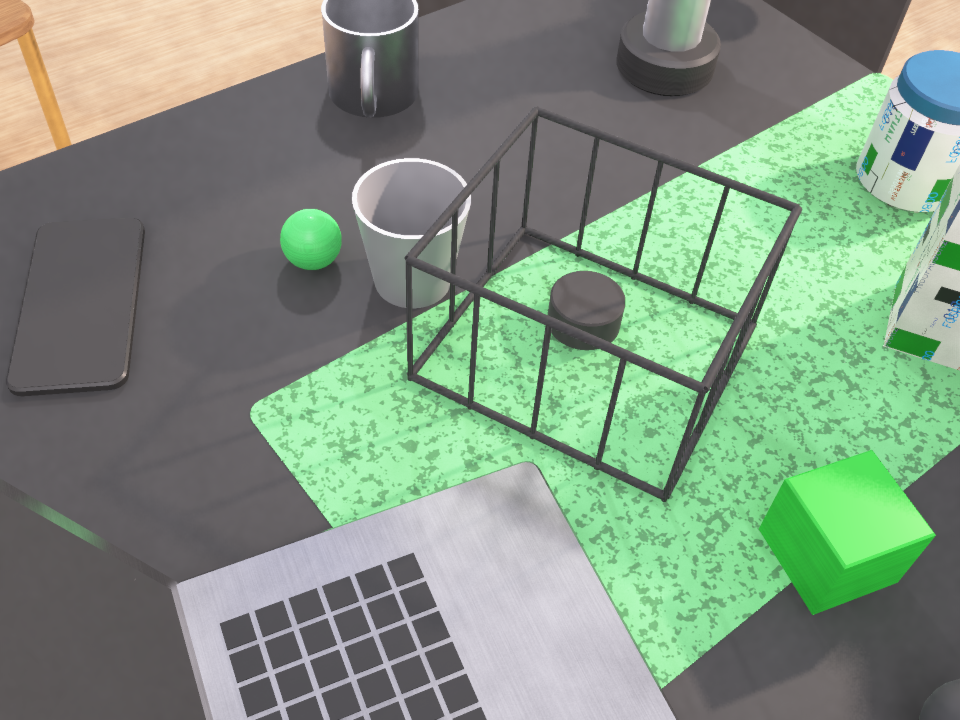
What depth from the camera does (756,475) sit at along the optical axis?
62.8 cm

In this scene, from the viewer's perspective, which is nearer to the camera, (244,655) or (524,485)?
(244,655)

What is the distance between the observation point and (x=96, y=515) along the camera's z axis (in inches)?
23.27

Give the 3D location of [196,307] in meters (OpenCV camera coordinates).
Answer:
(-0.195, -0.036, 0.695)

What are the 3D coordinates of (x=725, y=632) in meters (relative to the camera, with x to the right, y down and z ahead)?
(0.137, 0.152, 0.562)

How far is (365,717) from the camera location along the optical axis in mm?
512

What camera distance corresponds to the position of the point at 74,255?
709 mm

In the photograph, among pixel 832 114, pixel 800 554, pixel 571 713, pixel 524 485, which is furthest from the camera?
pixel 832 114

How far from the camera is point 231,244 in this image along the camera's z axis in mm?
735

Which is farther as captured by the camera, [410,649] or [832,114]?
[832,114]

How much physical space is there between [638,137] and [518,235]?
0.537ft

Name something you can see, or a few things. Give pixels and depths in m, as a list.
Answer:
- ball (310, 239): 0.690 m
- mug (371, 55): 0.773 m

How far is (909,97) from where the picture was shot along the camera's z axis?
2.394ft

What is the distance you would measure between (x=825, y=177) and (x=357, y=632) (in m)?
0.53

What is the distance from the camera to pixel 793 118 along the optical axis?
85.7 cm

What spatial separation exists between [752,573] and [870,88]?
0.51m

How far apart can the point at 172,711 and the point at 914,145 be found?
625mm

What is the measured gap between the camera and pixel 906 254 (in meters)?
0.76
